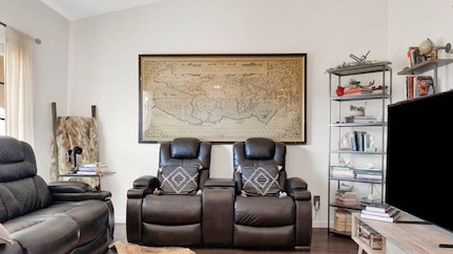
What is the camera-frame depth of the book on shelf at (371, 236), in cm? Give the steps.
Opposite edges: (358, 225), (382, 247)
True size parallel to the image plane ≈ 25.9 cm
Size in pixels = √((382 - 358)² + (247 - 225)²) = 33 px
Focal length ≈ 310 px
Distance from the camera = focal length · true size / size in pixels = 310 · 25.9 / 33 = 243.3 cm
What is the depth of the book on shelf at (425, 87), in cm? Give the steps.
Opposite edges: (423, 75), (423, 96)
True size parallel to the image plane ≈ 19.4 cm
Size in pixels = 96 - 75 = 21 px
Distance from the camera = focal length · true size / size in pixels = 310 · 19.4 / 21 = 286.4 cm
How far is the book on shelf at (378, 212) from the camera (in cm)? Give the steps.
Opposite edges: (361, 210), (399, 212)
True size parallel to the image plane ≈ 31.3 cm
Size in pixels = √((399 - 361)² + (212 - 210)²) = 38 px
Distance from the camera = focal length · true size / size in pixels = 310 · 31.3 / 38 = 255.3 cm
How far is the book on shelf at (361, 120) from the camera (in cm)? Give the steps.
Opposite edges: (344, 119), (378, 119)
True size parallel to the image plane ≈ 39.4 cm
Size in pixels = 378 - 344 = 34 px
Distance from the camera = focal length · true size / size in pixels = 310 · 39.4 / 34 = 359.2 cm
